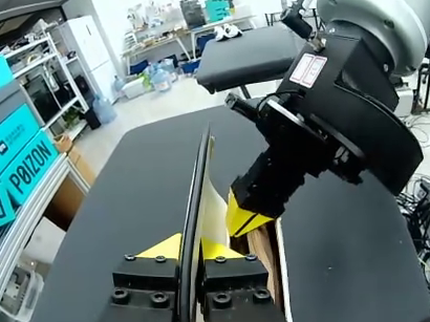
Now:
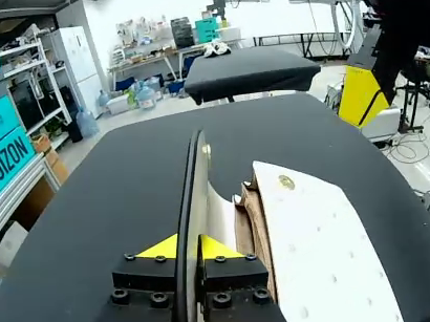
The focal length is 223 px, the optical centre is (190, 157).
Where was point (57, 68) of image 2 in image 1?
[69, 59]
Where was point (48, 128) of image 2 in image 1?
[66, 118]
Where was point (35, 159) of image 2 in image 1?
[58, 160]
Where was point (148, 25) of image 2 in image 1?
[157, 7]
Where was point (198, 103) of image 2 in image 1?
[211, 92]
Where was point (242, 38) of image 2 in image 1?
[254, 15]
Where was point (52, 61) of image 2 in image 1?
[64, 52]
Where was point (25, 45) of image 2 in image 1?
[35, 41]
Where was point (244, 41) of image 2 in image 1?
[256, 18]
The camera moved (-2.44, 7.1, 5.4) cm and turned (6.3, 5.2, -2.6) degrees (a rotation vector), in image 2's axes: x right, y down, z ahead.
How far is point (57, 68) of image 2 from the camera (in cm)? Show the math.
Same point in image 1: (69, 59)
Lens distortion: too large to triangulate
Estimated depth ≈ 317.6 cm
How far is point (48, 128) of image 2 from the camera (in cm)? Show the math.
Same point in image 1: (66, 118)
Lens distortion: too large to triangulate
Estimated depth ≈ 328.9 cm
